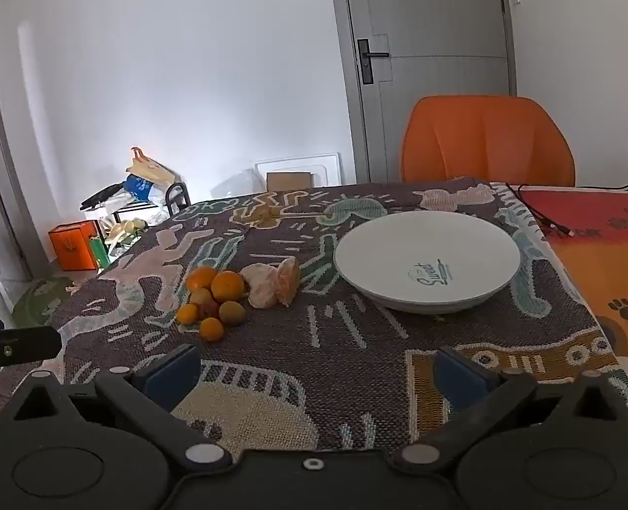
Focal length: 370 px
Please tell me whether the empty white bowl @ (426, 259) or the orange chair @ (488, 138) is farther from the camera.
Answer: The more distant is the orange chair.
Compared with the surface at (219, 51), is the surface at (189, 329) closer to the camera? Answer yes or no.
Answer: yes
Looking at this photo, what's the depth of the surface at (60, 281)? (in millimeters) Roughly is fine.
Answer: It's 2246 mm away.
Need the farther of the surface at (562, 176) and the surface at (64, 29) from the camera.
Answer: The surface at (64, 29) is more distant.
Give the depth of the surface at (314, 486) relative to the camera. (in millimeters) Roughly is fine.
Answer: Approximately 48 mm.
